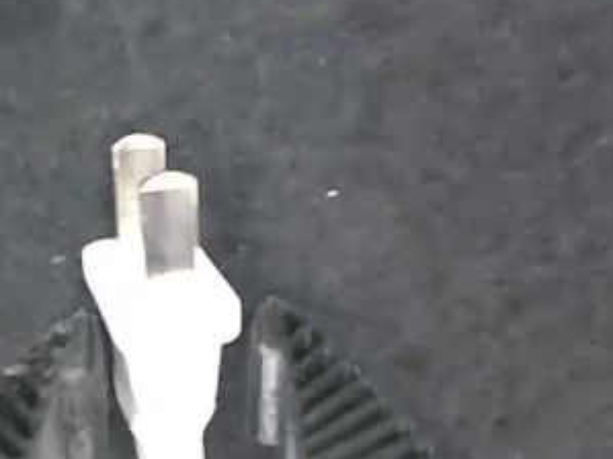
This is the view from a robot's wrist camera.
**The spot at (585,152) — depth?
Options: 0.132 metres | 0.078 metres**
0.132 metres

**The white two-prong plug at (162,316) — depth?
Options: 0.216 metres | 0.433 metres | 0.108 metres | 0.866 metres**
0.108 metres

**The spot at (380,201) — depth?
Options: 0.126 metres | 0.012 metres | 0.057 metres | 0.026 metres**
0.126 metres

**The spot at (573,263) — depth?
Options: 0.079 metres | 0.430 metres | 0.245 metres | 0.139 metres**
0.139 metres

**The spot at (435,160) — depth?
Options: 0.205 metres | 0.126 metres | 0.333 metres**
0.126 metres

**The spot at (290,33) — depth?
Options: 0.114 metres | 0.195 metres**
0.114 metres

